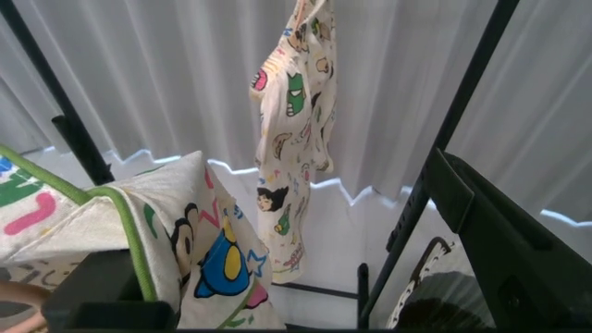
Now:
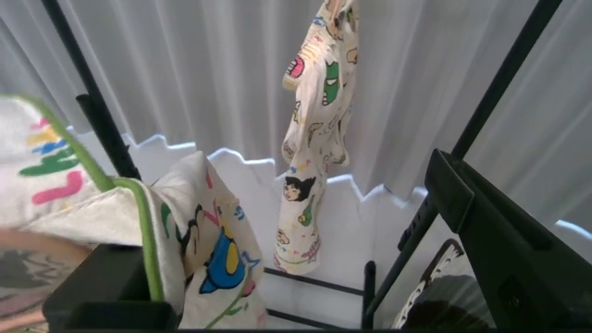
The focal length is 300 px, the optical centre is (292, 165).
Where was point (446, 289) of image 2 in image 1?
[437, 286]
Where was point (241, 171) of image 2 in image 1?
[230, 181]
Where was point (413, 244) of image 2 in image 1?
[401, 245]
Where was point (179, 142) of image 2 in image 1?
[165, 156]
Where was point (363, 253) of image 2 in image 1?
[356, 256]
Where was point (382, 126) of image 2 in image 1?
[365, 128]
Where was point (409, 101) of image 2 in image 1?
[389, 103]
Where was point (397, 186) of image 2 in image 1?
[385, 187]
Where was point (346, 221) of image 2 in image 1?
[336, 225]
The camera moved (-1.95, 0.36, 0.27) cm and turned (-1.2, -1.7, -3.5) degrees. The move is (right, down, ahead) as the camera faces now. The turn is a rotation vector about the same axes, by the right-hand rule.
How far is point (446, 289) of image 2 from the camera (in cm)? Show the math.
In image 1: (437, 286)
Lens distortion: small
Corrected for the turn = (437, 286) rotated by (1.2, 1.7, 3.5) degrees = (439, 289)
Disparity in x = 439 - 446 = -7 px, too small to triangulate
Depth ~ 88.0 cm
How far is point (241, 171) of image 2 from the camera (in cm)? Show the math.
In image 1: (230, 181)
Lens distortion: small
Corrected for the turn = (230, 181) rotated by (1.2, 1.7, 3.5) degrees = (239, 171)
Disparity in x = 239 - 241 = -2 px, too small to triangulate
Depth ~ 151.0 cm
